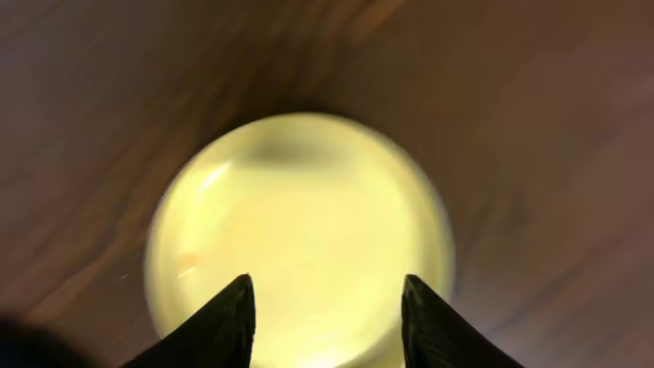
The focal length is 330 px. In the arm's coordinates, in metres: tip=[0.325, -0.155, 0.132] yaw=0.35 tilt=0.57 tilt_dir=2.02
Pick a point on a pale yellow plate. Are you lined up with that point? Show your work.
Pale yellow plate: at (300, 204)
Where the gripper would land: (336, 259)
Error right in the image ~ -0.026 m
Error up in the image ~ 0.038 m
Image right, in the arm's axes = (cos(yaw), sin(yaw)) = (cos(0.35), sin(0.35)) = (0.939, 0.343)
Image up, in the arm's axes = (-sin(yaw), cos(yaw)) = (-0.343, 0.939)
Move = error right * image right + error up * image up = -0.026 * (0.939, 0.343) + 0.038 * (-0.343, 0.939) = (-0.037, 0.027) m
Target = tip + move = (0.325, -0.155) + (-0.037, 0.027) = (0.288, -0.128) m
Length of the move = sqrt((-0.037)**2 + 0.027**2) = 0.046 m
Lined up (within 0.02 m)? 0.046 >= 0.02, so no
